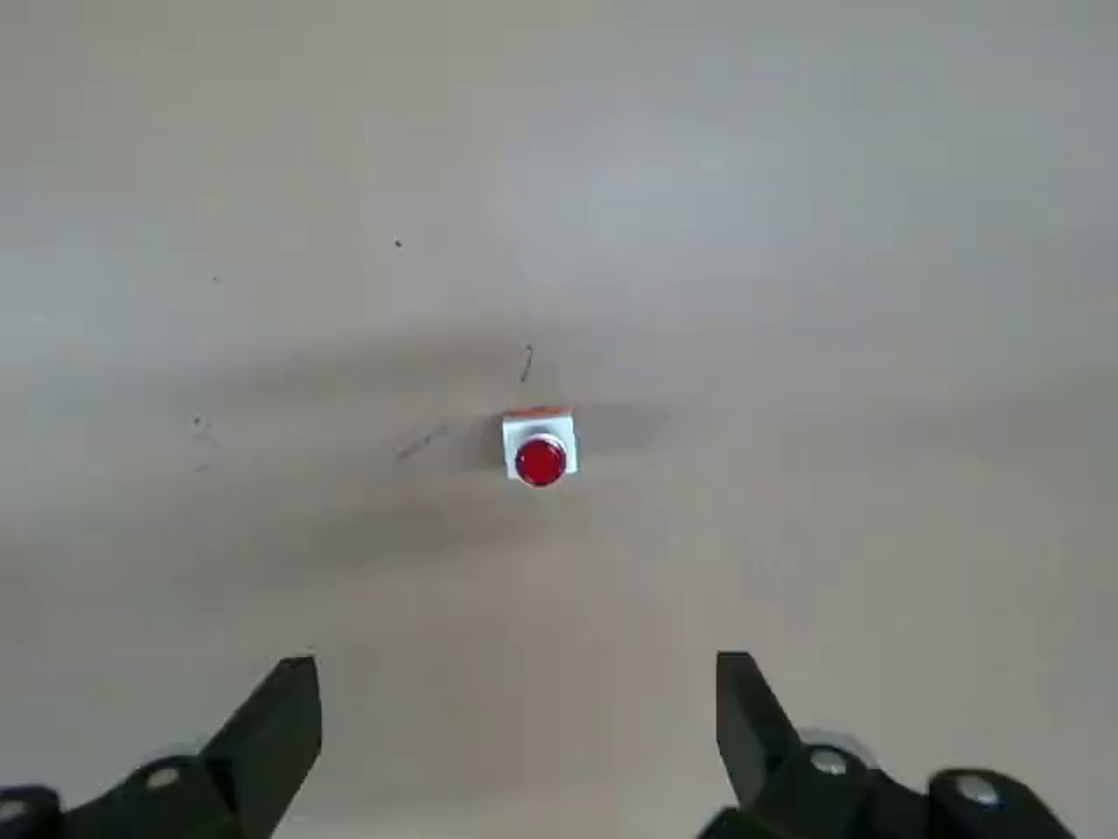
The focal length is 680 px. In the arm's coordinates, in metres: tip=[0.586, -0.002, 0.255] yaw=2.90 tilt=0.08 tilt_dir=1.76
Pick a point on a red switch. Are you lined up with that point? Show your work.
Red switch: at (540, 458)
Going straight down, the gripper lands at: (533, 470)
Error right in the image ≈ 0.004 m
Error up in the image ≈ 0.005 m
Image right, in the arm's axes = (cos(yaw), sin(yaw)) = (cos(2.90), sin(2.90)) = (-0.971, 0.239)
Image up, in the arm's axes = (-sin(yaw), cos(yaw)) = (-0.239, -0.971)
Move = error right × image right + error up × image up = 0.004 × (-0.971, 0.239) + 0.005 × (-0.239, -0.971) = (-0.005, -0.004) m
New position = tip + move = (0.586, -0.002) + (-0.005, -0.004) = (0.581, -0.006) m
Length of the move = √((-0.005)² + (-0.004)²) = 0.006 m
Lined up (within 0.02 m)? 0.006 < 0.02, so yes
